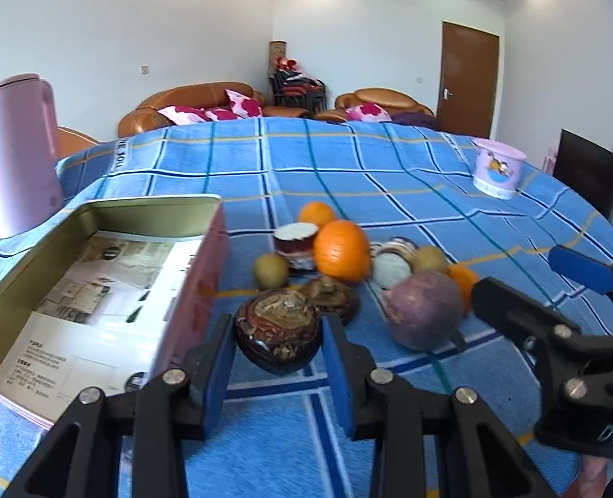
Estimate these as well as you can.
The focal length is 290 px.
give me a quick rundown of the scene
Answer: A gripper is around a shiny dark brown round item, with a loose pile of fruit-like and vegetable-like items behind it on a blue cloth. An open box with printed paper inside is on the left, and a pink cup sits further back on the right. Brown sofas with pink and white cushions and a brown door are in the background.
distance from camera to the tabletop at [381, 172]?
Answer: 17.0 in.
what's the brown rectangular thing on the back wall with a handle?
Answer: It's a closed door.
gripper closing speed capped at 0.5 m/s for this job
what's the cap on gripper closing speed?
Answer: 0.5 m/s
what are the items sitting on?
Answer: They're on a surface covered with a blue cloth that has white, yellow and dark lines.
